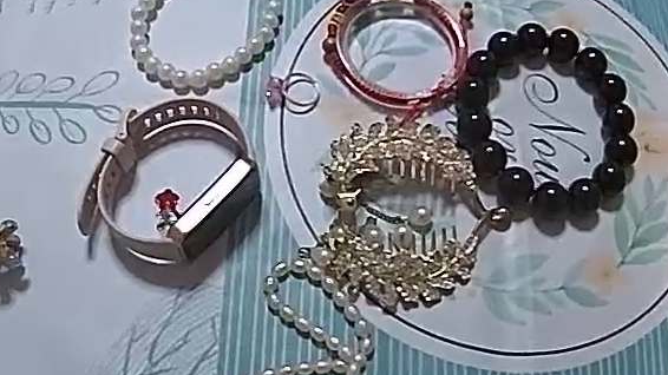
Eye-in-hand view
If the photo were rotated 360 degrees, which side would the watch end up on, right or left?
Left.
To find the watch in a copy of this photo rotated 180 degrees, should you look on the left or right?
Right.
